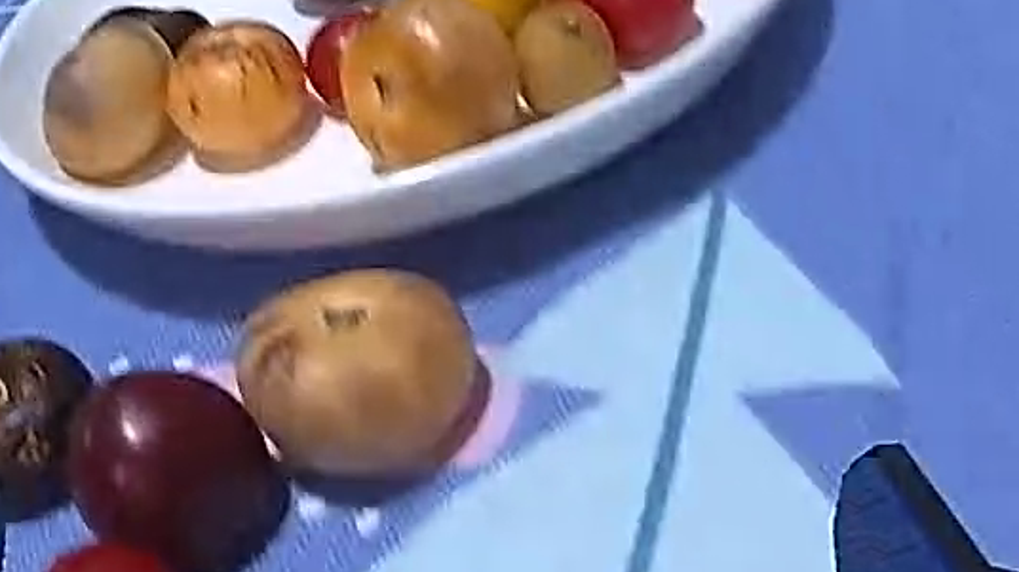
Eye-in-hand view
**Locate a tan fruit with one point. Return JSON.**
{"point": [362, 373]}

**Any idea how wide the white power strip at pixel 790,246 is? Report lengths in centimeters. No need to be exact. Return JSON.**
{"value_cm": null}

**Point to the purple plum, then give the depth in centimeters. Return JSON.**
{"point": [175, 477], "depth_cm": 21}

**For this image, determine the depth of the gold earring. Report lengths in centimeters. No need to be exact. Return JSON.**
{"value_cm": null}

